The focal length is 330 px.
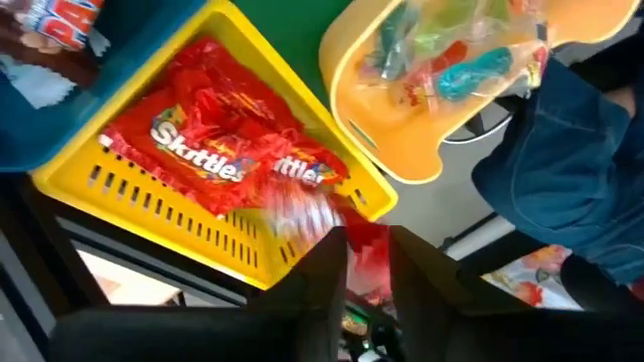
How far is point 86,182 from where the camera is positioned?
0.533 ft

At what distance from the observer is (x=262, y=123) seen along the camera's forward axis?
7.55 inches

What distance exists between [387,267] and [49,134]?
145 mm

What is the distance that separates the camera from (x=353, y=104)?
21.7 centimetres

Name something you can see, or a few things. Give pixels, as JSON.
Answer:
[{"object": "red candy packet", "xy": [367, 246]}]

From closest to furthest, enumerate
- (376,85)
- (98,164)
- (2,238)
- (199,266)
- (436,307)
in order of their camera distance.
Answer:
(436,307) < (2,238) < (98,164) < (376,85) < (199,266)

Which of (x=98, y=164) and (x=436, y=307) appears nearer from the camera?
(x=436, y=307)

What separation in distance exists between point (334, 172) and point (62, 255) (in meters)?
0.15

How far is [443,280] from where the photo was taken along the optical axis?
67 mm

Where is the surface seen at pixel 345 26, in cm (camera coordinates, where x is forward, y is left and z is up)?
(16.0, -1.0, 7.8)

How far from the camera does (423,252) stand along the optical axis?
0.08 m

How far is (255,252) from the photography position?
24.2 cm

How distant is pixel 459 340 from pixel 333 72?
12.1cm

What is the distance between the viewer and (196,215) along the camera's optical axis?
0.21 metres

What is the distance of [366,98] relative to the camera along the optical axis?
220 mm

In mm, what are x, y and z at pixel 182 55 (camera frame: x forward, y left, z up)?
(163, 72, 65)

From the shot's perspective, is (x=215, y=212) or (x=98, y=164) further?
(x=215, y=212)

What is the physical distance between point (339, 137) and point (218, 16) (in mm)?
78
